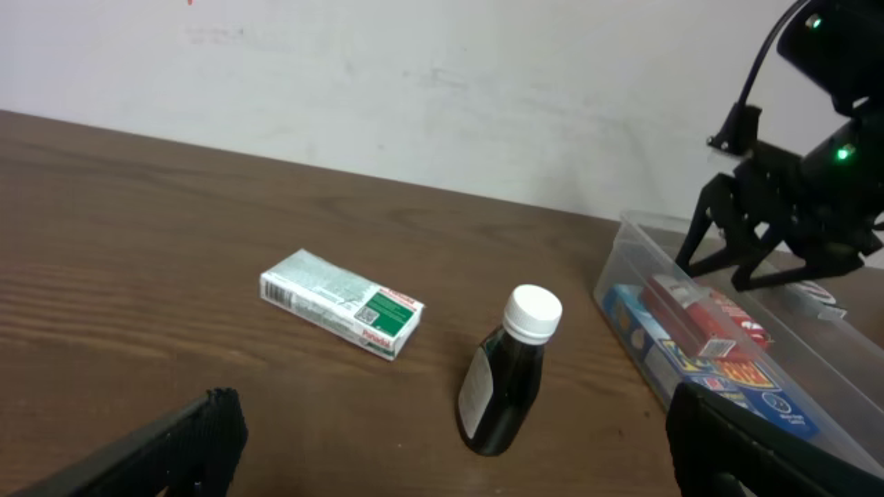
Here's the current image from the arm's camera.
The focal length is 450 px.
Prompt: Tell me if the box @ [366, 312] is further right than the fingers. Answer yes or no.
Response: No.

Prompt: Sideways move to line up with the white cap, please. (Unit: mm) A rough figure will do.
Response: 48 mm right.

Prompt: What is the projected distance from the fingertips to the box @ [366, 312] along the approach direction? (Unit: mm) A rough figure will do.
Response: Approximately 209 mm.

Prompt: How far is the bottle in front of your fingers, counting only the direction they point? (Unit: mm) A rough figure will do.
Response: Approximately 130 mm.

Prompt: How far does the hand need to go straight ahead to be even with the container @ [821, 361]? (Unit: mm) A rough figure will do.
Response: Approximately 213 mm.

Prompt: What distance along the pointing axis separates the jaws from the white cap? (Unit: mm) A rough figure will do.
Response: Approximately 133 mm.

Prompt: Where does the container @ [821, 361] sit laterally compared with the fingertips? (Unit: mm) A rough figure will do.
Response: 305 mm right.

Prompt: How far do I need to slide sideways to line up with the bottle? (Unit: mm) A rough figure will do.
Response: 34 mm right.

